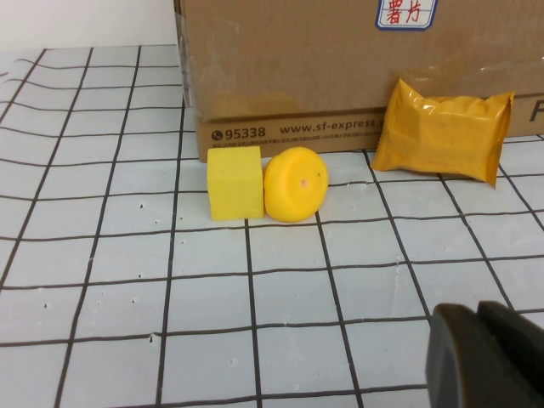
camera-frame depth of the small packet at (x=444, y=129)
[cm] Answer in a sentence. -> The z-distance from the camera to the small packet at (x=444, y=129) is 34.6 cm.
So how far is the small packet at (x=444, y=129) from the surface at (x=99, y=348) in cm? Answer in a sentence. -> Measured point to point, the small packet at (x=444, y=129) and the surface at (x=99, y=348) are 25.4 cm apart.
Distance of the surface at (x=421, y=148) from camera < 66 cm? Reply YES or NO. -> YES
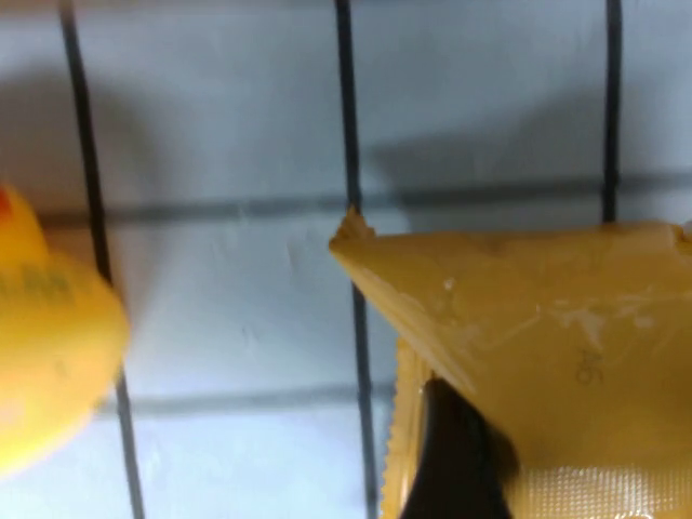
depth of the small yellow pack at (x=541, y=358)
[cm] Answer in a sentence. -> The z-distance from the camera to the small yellow pack at (x=541, y=358) is 9.2 cm.
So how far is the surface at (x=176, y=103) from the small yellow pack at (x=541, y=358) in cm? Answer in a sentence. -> Measured point to point, the surface at (x=176, y=103) and the small yellow pack at (x=541, y=358) are 8.0 cm apart.
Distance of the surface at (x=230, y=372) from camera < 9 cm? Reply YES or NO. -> NO
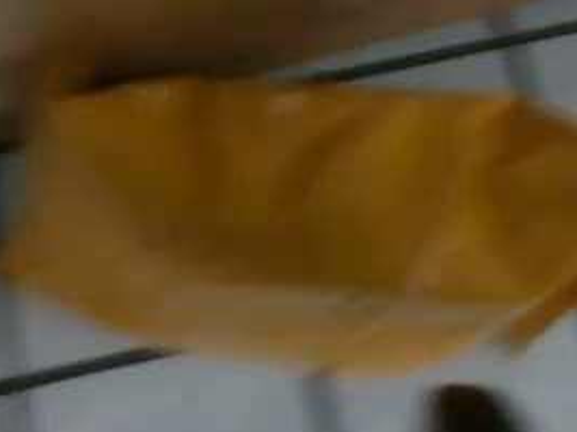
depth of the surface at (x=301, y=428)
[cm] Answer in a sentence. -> The z-distance from the camera to the surface at (x=301, y=428) is 21.3 cm.
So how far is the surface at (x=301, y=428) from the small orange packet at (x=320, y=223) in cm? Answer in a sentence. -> Measured point to point, the surface at (x=301, y=428) and the small orange packet at (x=320, y=223) are 5.7 cm apart.
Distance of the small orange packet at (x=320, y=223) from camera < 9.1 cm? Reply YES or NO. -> NO
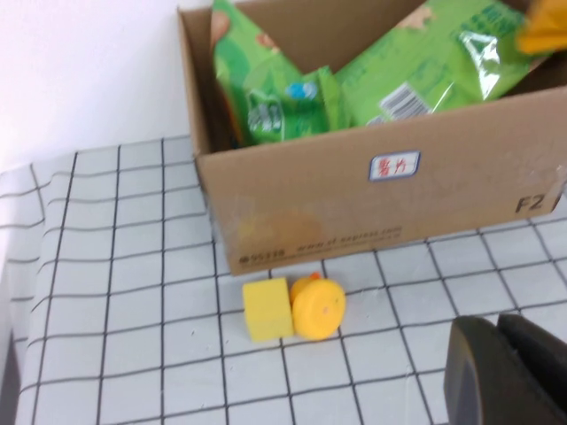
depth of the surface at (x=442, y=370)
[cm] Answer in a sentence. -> The z-distance from the camera to the surface at (x=442, y=370) is 40.9 cm.
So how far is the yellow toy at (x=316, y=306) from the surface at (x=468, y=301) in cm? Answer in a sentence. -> Measured point to point, the yellow toy at (x=316, y=306) and the surface at (x=468, y=301) are 13.1 cm apart.
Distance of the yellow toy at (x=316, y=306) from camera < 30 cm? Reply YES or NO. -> NO
